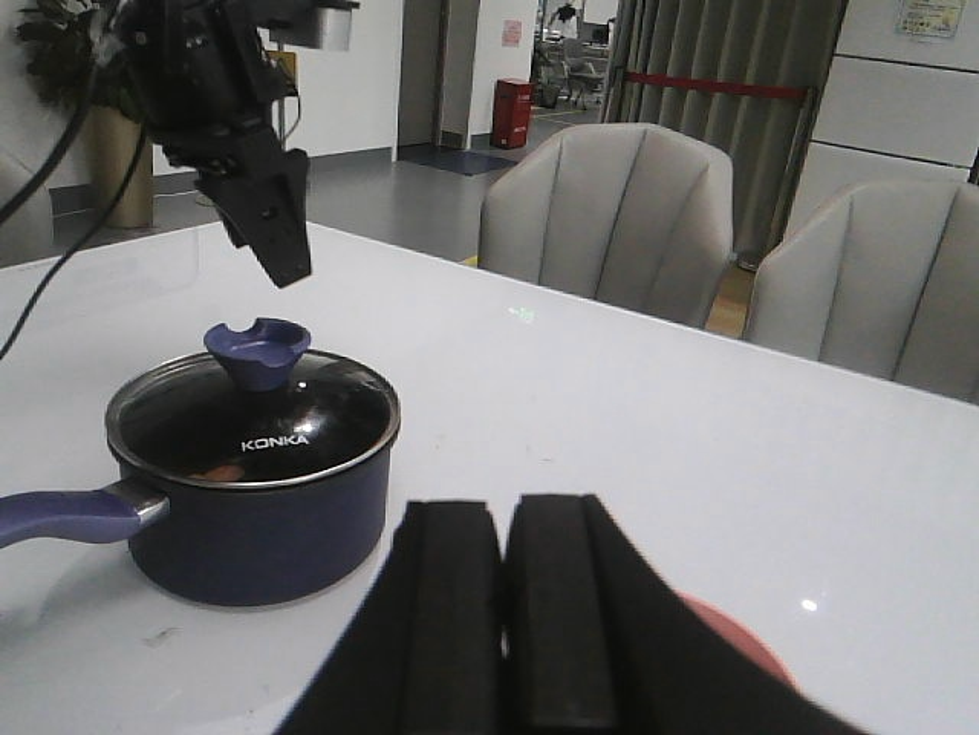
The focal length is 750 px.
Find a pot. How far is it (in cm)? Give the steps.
Location: (250, 444)
Opposite edges: (169, 590), (242, 332)
Apparent span = sqrt((242 - 169)^2 + (590 - 332)^2) = 268 px
True span: about 15.2 cm
Distance = focal length * true span / apparent span = 750 * 15.2 / 268 = 42.5 cm
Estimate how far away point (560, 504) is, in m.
0.131
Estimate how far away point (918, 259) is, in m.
1.210
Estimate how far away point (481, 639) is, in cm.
9.5
